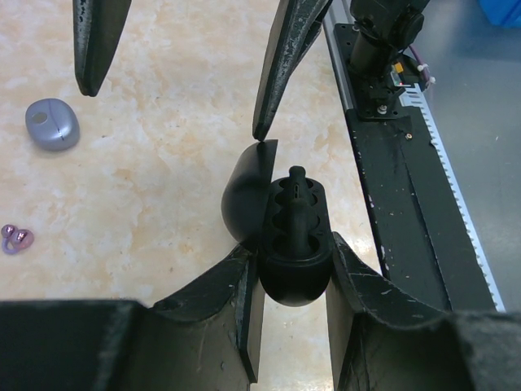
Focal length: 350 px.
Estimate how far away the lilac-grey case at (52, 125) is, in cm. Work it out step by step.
True span ≈ 6.0 cm
Edge pixels: (52, 98), (52, 151)
Span in the image = 151 - 98 = 53 px
Distance = focal length × true span / span in the image = 350 × 6.0 / 53 = 39.6 cm
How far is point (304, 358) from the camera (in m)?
0.331
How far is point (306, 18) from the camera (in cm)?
12.3
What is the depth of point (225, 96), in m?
0.470
